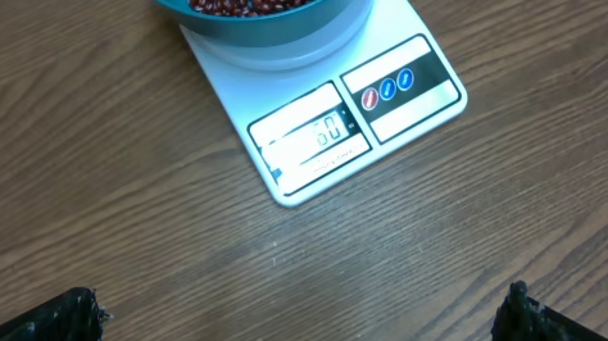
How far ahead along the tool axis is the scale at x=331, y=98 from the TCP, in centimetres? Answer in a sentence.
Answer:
In the pointing direction, the distance still to close between the jaws and the scale at x=331, y=98 is 20.5cm.
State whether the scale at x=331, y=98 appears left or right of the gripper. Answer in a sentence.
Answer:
Relative to my fingers, the scale at x=331, y=98 is on my right.
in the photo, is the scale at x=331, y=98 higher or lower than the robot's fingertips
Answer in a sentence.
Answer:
The scale at x=331, y=98 is higher in the photo.
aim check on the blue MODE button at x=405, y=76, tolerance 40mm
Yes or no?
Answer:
no
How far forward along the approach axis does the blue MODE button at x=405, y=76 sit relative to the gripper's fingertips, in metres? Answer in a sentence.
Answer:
Counting only the direction the gripper points, the blue MODE button at x=405, y=76 is ahead of the jaw tips by 0.215m.
